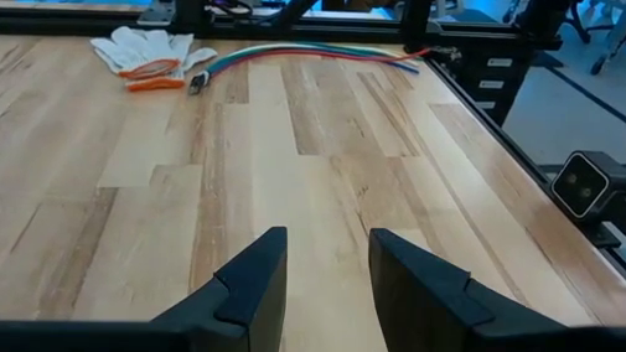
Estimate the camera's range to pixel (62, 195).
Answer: Roughly 318 mm.
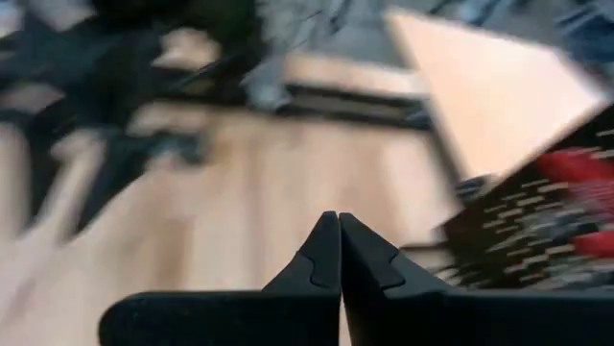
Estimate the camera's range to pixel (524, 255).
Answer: Roughly 290 mm.
